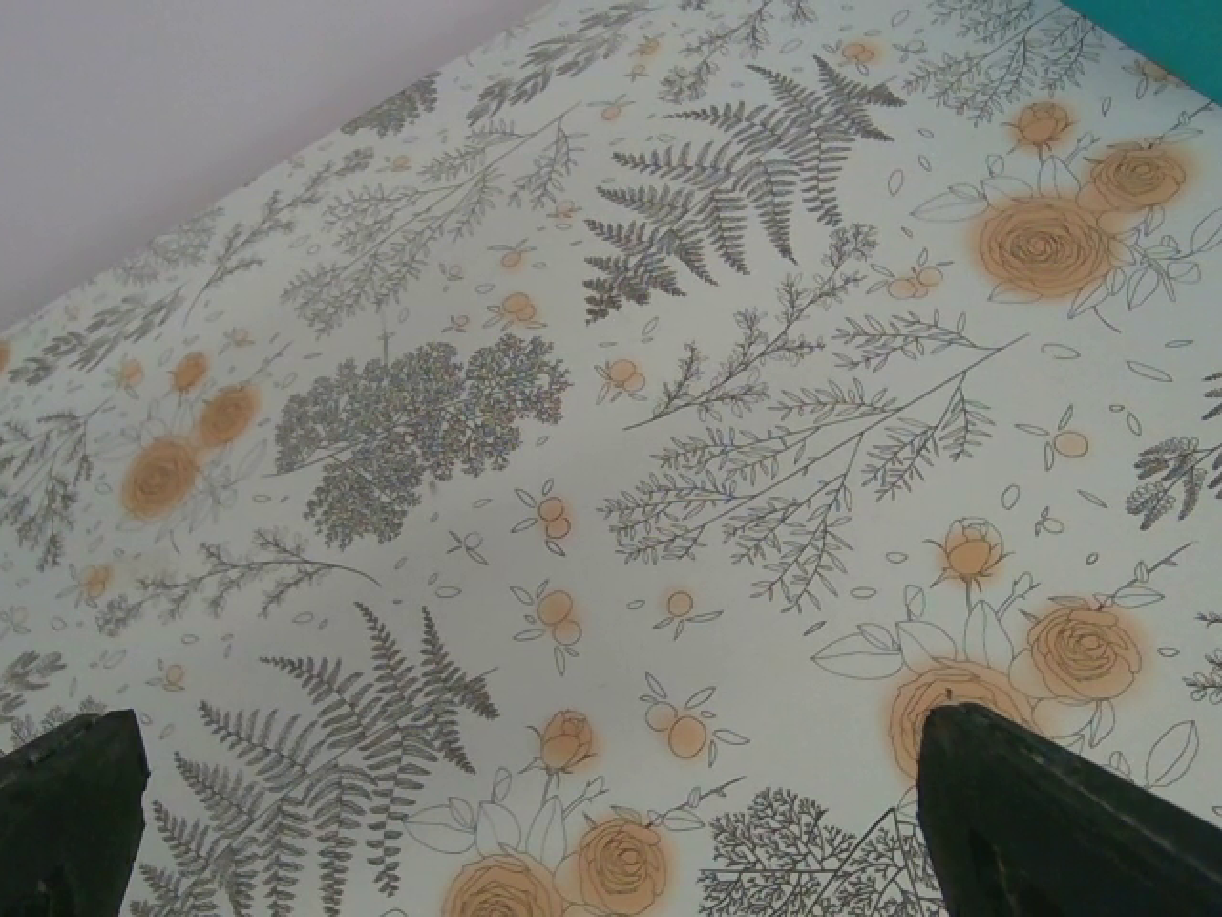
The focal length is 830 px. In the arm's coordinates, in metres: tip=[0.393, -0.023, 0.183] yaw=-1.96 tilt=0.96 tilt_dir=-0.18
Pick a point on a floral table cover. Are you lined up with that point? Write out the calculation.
Floral table cover: pixel (695, 415)
Going straight down, the gripper lands at: (705, 841)
Offset right in the image ≈ 0.014 m
Offset up in the image ≈ 0.141 m
Image right, in the arm's axes = (cos(yaw), sin(yaw)) = (cos(-1.96), sin(-1.96)) = (-0.379, -0.925)
Image up, in the arm's axes = (-sin(yaw), cos(yaw)) = (0.925, -0.379)
Move = offset right × image right + offset up × image up = 0.014 × (-0.379, -0.925) + 0.141 × (0.925, -0.379) = (0.125, -0.066) m
New position = tip + move = (0.393, -0.023) + (0.125, -0.066) = (0.518, -0.089) m
Distance to move = √(0.125² + (-0.066)²) = 0.141 m
Lined up (within 0.02 m)? 0.141 ≥ 0.02, so no
